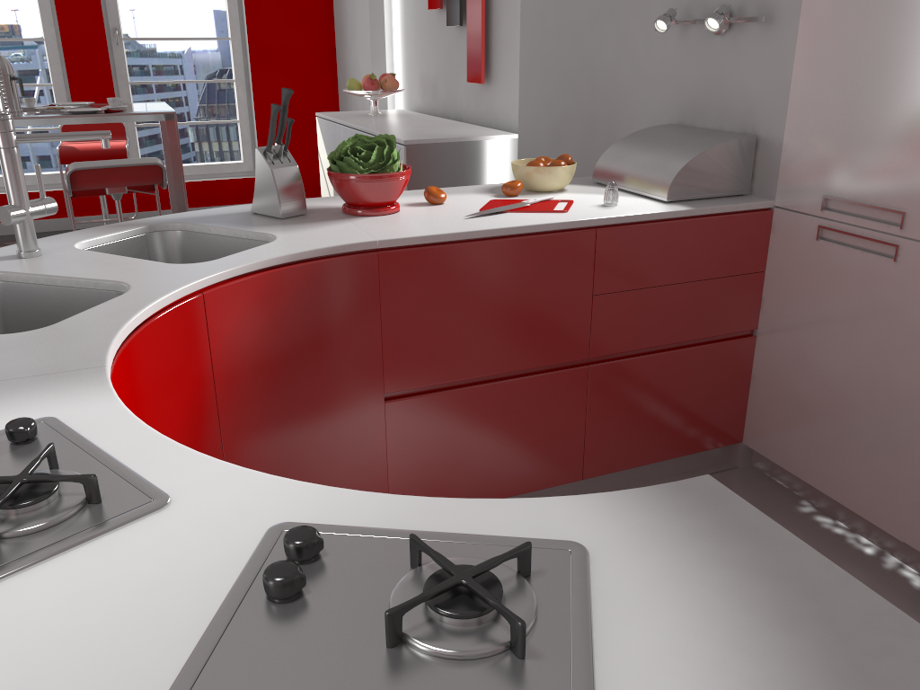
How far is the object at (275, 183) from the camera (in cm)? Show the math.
Edge pixels: (288, 152), (288, 217)
Actual size ≈ 17.6 cm
Size in the image = 217 - 152 = 65 px
Focal length ≈ 800 px
Depth = focal length · actual size / size in the image = 800 · 17.6 / 65 = 216.6 cm
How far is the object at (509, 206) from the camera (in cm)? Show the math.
Edge pixels: (464, 217), (554, 197)
Actual size ≈ 25.3 cm
Size in the image = √((554 - 464)² + (217 - 197)²) = 92 px
Depth = focal length · actual size / size in the image = 800 · 25.3 / 92 = 220.0 cm
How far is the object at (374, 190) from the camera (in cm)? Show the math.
Edge pixels: (327, 174), (411, 171)
Actual size ≈ 23.0 cm
Size in the image = √((411 - 327)² + (174 - 171)²) = 84 px
Depth = focal length · actual size / size in the image = 800 · 23.0 / 84 = 219.0 cm
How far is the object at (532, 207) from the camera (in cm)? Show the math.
Edge pixels: (482, 206), (572, 205)
Actual size ≈ 25.3 cm
Size in the image = √((572 - 482)² + (206 - 205)²) = 90 px
Depth = focal length · actual size / size in the image = 800 · 25.3 / 90 = 224.9 cm
